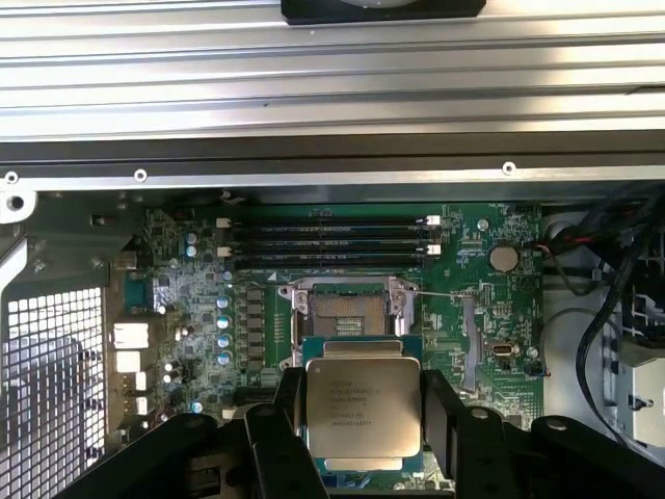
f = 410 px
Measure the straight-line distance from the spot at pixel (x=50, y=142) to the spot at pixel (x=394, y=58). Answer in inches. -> 10.1 in
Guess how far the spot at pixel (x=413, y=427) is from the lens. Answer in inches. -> 5.3 in
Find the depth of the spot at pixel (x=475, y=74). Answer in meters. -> 0.320 m
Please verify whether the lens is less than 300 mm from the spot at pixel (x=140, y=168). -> yes
